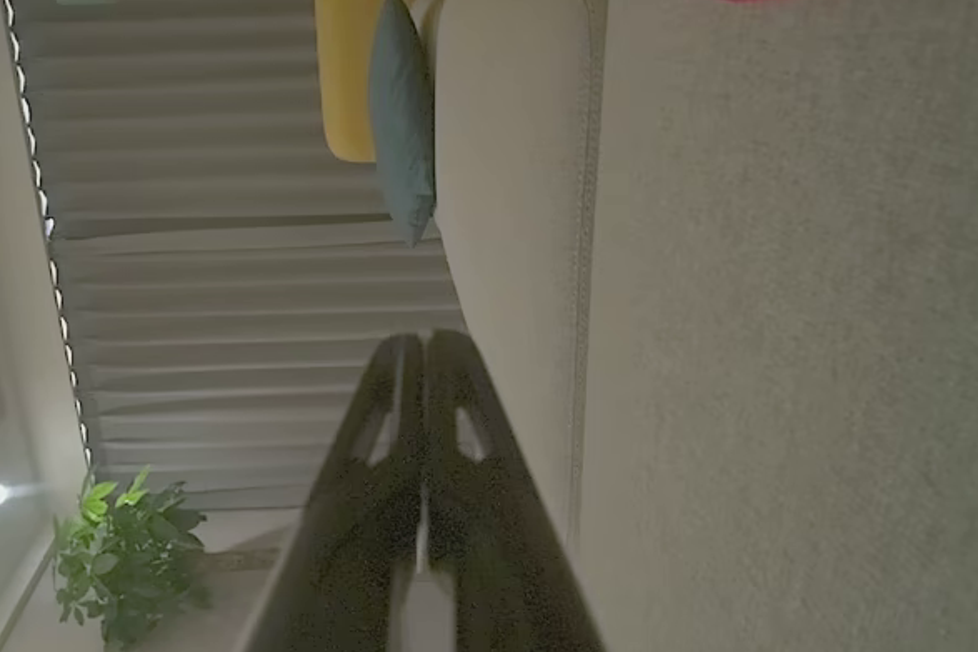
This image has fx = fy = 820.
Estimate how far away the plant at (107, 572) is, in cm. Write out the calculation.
Physical size: about 61.1 cm
Edge pixels: (53, 576), (196, 566)
Apparent size = sqrt((196 - 53)^2 + (576 - 566)^2) = 143 px
Depth = focal length * physical size / apparent size = 820 * 61.1 / 143 = 350.4 cm
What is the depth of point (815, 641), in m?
0.216
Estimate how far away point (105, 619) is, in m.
3.494
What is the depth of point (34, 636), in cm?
363.1
